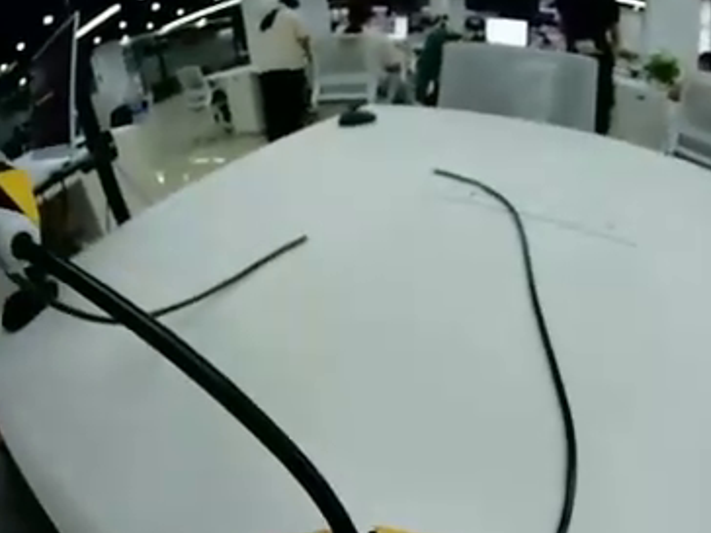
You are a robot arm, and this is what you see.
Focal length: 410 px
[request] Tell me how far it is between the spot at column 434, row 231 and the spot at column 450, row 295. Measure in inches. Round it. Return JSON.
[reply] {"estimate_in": 5}
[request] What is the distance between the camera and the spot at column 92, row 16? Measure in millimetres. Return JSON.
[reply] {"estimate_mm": 3862}
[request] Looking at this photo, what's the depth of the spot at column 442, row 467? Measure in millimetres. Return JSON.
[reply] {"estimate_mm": 233}
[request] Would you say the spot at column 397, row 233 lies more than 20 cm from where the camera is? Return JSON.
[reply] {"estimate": true}
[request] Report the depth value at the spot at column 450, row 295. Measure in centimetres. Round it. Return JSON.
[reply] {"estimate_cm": 38}
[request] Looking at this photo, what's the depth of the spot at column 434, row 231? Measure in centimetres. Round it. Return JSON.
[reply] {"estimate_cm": 49}
